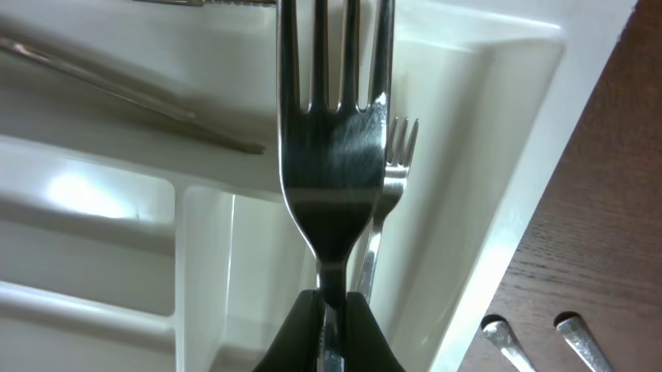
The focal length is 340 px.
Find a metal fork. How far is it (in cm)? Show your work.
Pixel: (332, 141)
Edges: (281, 185), (382, 185)
Span in the image = 382 − 281 = 101 px
Actual span ≈ 2.7 cm
Depth = focal length × actual span ÷ span in the image = 340 × 2.7 ÷ 101 = 9.1 cm
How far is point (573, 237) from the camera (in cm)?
21.5
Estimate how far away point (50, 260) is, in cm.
23.6
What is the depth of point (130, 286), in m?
0.229
